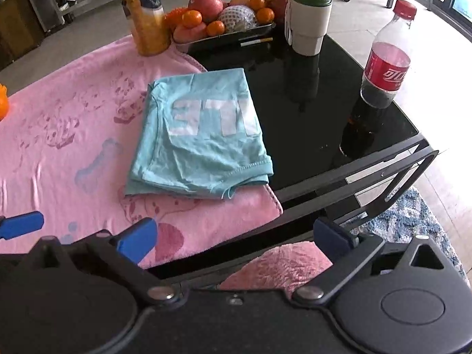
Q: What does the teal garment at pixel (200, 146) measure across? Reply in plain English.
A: Best guess: 19.7 cm.
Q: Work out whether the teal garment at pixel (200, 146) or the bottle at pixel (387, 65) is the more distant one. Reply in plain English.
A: The teal garment is deeper.
